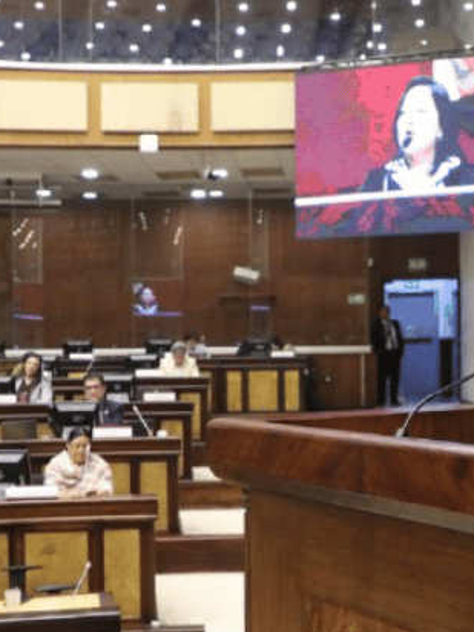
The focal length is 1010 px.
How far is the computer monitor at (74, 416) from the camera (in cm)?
643.8
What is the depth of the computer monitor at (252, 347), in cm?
1057.8
